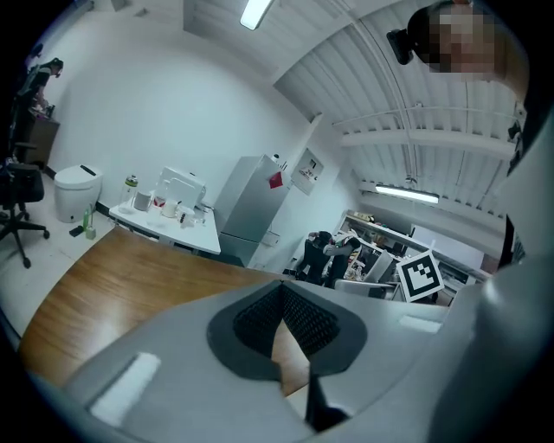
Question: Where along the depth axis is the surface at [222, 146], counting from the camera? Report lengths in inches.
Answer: 54.9 inches

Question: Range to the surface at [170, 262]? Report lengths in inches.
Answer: 16.3 inches

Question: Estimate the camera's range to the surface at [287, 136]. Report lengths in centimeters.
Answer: 175.1 centimeters

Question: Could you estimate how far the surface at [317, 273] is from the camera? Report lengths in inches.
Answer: 71.5 inches

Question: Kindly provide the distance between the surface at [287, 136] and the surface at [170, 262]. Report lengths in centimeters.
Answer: 203.3 centimeters

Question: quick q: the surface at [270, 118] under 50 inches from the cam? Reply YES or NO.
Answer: NO

